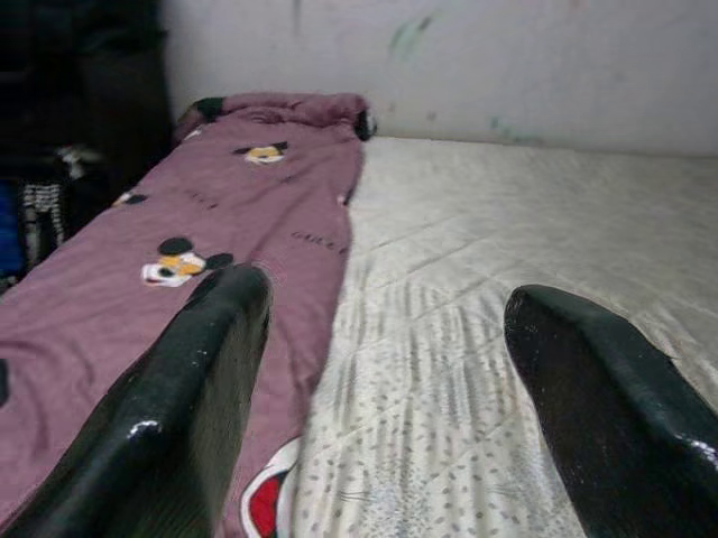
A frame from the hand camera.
the point at x=167, y=193 depth value: 0.90 meters
farther of the point at x=572, y=259 and the point at x=441, y=350: the point at x=572, y=259
the point at x=58, y=433 or the point at x=404, y=183 farther away: the point at x=404, y=183
the point at x=365, y=386 vs the point at x=534, y=266 closest: the point at x=365, y=386
dist the point at x=365, y=386 to the point at x=441, y=350: 0.12 meters
